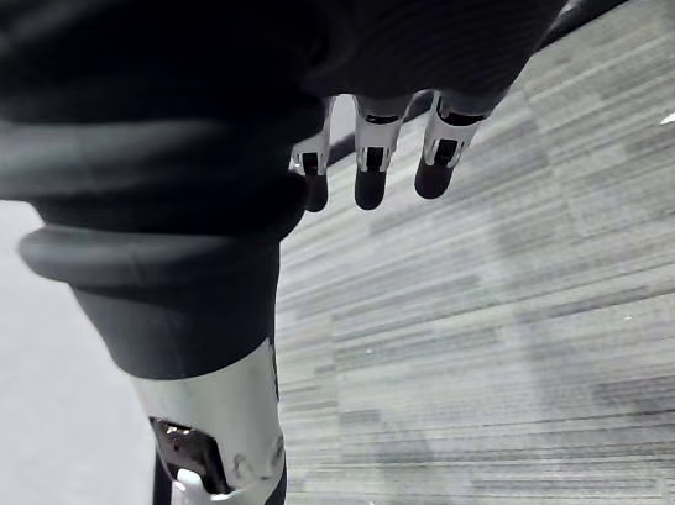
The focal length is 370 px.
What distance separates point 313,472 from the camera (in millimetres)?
757

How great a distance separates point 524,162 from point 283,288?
2.067 ft

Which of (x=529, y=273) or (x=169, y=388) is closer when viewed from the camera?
(x=169, y=388)

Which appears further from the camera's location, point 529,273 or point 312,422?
point 312,422

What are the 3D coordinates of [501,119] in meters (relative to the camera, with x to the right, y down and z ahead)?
(0.336, -0.274, 0.812)

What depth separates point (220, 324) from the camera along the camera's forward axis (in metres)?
0.058

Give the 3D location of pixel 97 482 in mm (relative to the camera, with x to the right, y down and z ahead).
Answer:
(-572, 547, 815)

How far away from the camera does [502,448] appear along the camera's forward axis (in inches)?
23.20

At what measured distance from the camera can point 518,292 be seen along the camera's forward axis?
66.2 centimetres

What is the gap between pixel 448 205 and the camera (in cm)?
80.5

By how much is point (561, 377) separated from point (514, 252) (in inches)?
8.76

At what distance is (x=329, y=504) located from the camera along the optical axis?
2.336ft

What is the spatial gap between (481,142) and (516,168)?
0.104 meters

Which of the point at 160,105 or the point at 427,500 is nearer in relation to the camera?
the point at 160,105

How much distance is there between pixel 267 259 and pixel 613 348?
0.664 metres

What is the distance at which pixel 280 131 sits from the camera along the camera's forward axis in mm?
51

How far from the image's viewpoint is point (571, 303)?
2.010 feet

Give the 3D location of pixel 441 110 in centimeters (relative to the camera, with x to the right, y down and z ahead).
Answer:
(3.4, -4.6, 12.8)

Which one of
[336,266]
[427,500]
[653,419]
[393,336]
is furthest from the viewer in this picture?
[336,266]

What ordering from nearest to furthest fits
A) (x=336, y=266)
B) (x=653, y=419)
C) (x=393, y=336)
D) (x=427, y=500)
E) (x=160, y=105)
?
(x=160, y=105) → (x=653, y=419) → (x=427, y=500) → (x=393, y=336) → (x=336, y=266)

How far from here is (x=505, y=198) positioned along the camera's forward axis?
0.740 m

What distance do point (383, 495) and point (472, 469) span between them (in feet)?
0.574

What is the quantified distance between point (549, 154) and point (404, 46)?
77.8 centimetres
